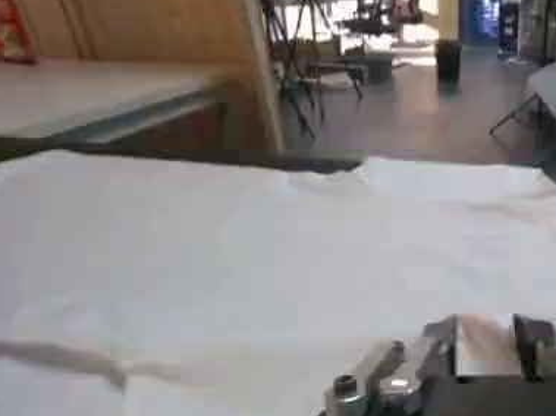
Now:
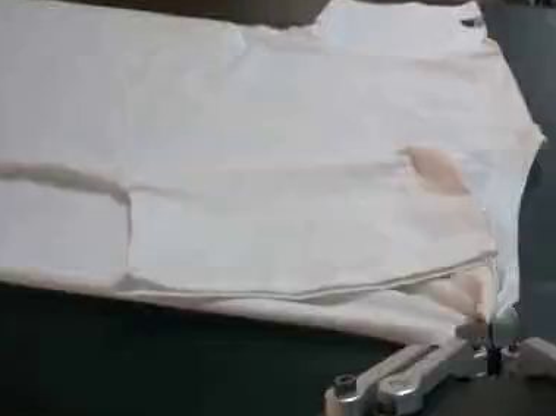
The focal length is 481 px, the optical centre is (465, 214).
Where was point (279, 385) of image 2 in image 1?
out of view
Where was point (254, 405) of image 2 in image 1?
out of view
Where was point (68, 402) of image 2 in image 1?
out of view
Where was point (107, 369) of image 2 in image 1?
out of view
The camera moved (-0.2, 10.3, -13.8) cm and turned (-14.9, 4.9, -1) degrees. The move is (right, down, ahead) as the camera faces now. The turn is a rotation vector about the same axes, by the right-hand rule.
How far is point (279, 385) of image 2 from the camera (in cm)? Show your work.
Match in image 1: out of view, so can't triangulate
Depth ~ 21.5 cm
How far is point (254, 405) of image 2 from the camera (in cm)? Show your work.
Match in image 1: out of view, so can't triangulate
Depth ~ 20.8 cm
